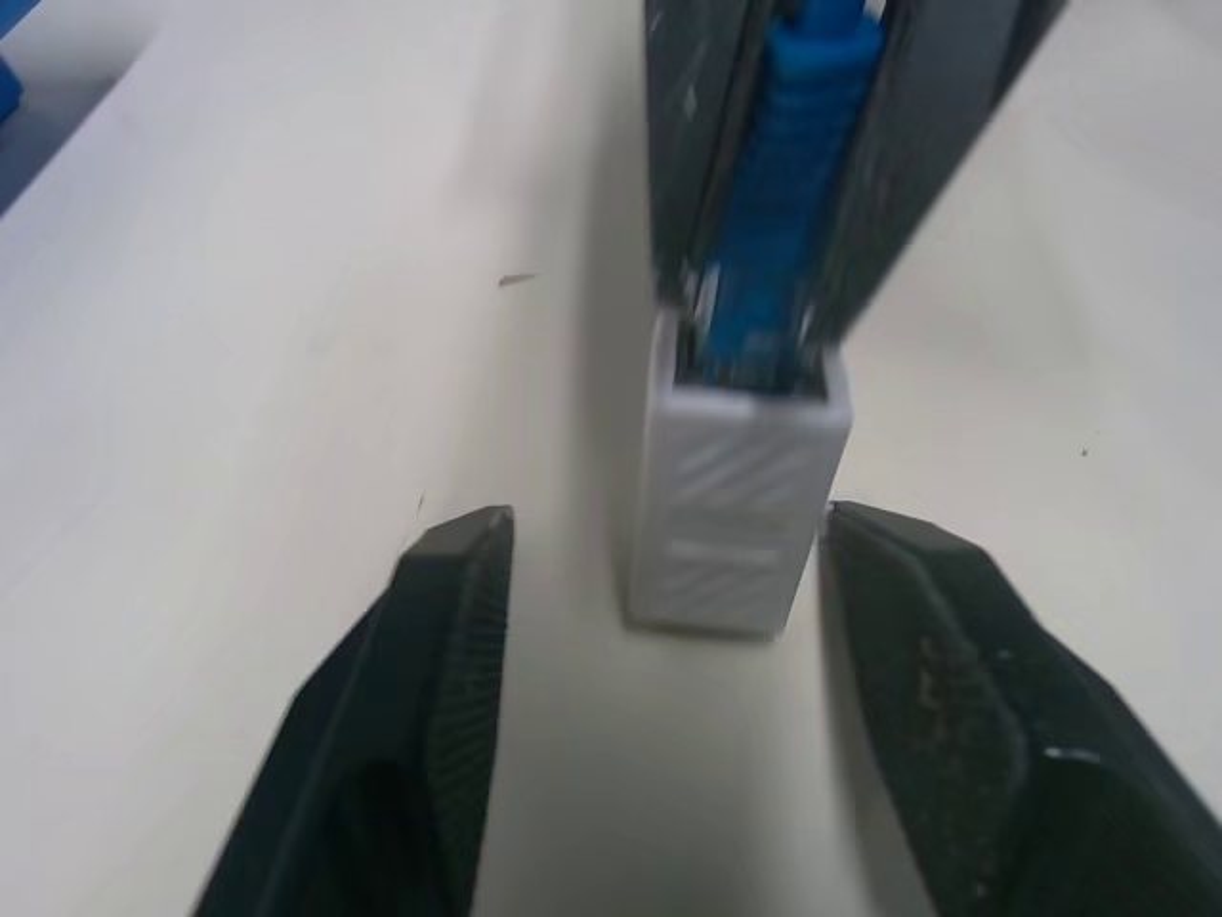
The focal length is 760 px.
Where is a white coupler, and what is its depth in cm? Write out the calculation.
Pixel: (736, 501)
Edges: (641, 468), (828, 497)
Size in pixels = sqrt((828 - 641)**2 + (497 - 468)**2) = 189 px
Physical size ~ 2.0 cm
Depth = focal length * physical size / size in pixels = 760 * 2.0 / 189 = 8.0 cm
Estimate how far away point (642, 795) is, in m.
0.088
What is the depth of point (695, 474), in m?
0.080
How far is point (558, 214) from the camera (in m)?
0.151
